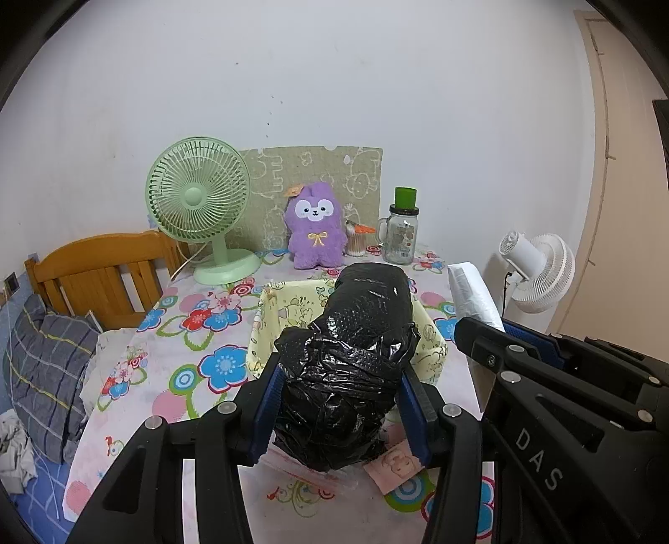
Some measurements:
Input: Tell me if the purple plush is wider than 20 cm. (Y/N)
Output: N
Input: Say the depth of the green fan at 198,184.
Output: 38.6 cm
